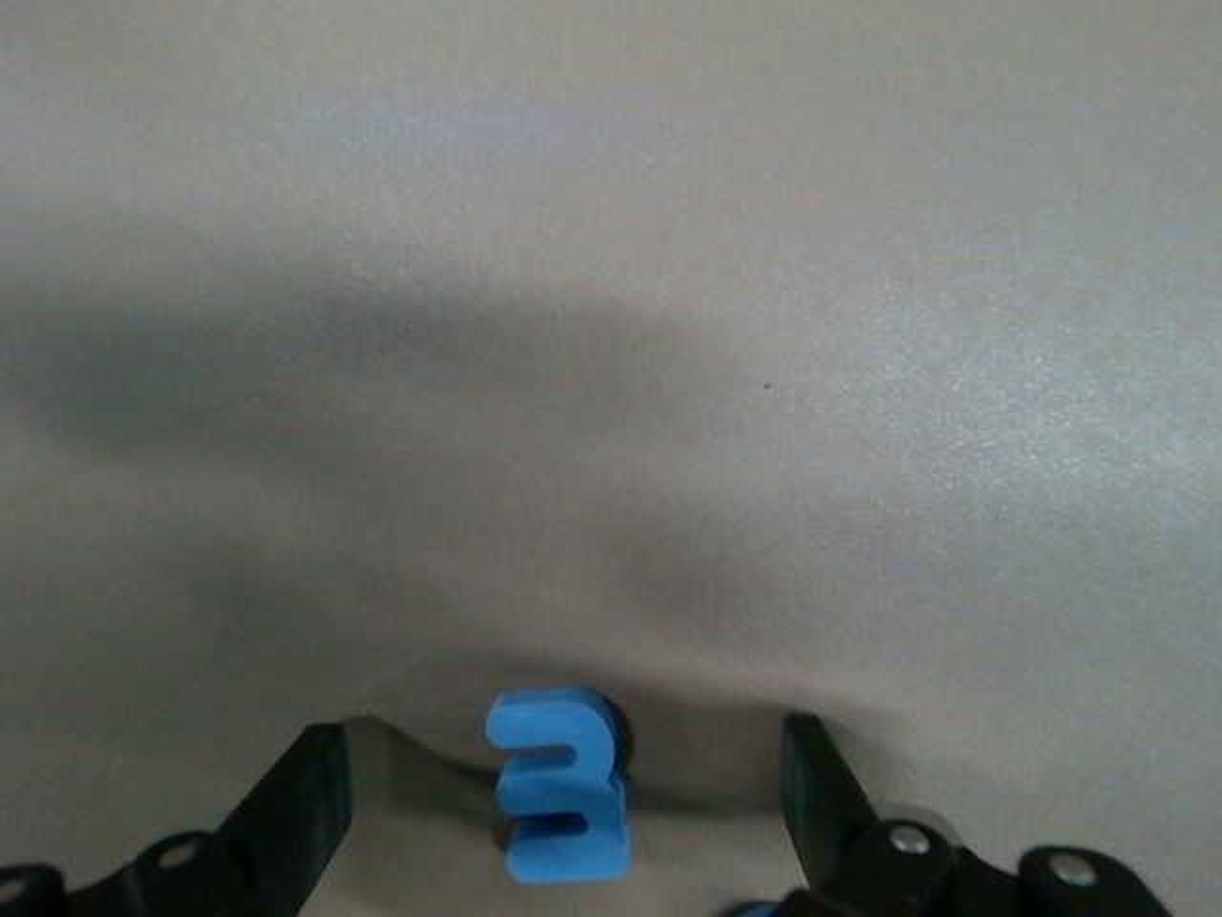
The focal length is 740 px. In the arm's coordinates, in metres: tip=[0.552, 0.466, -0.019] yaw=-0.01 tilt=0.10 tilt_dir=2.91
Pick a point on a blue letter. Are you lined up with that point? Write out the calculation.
Blue letter: pixel (558, 788)
Going straight down, the gripper lands at: (566, 730)
Error right in the picture ≈ 0.003 m
Error up in the picture ≈ -0.001 m
Picture right, in the arm's axes = (cos(yaw), sin(yaw)) = (cos(-0.01), sin(-0.01)) = (1.000, -0.010)
Picture up, in the arm's axes = (-sin(yaw), cos(yaw)) = (0.010, 1.000)
Move = error right * picture right + error up * picture up = 0.003 * (1.000, -0.010) + (-0.001) * (0.010, 1.000) = (0.003, -0.001) m
New position = tip + move = (0.552, 0.466) + (0.003, -0.001) = (0.555, 0.465) m
Distance to move = sqrt(0.003^2 + (-0.001)^2) = 0.003 m
Lined up (within 0.02 m)? 0.003 < 0.02, so yes
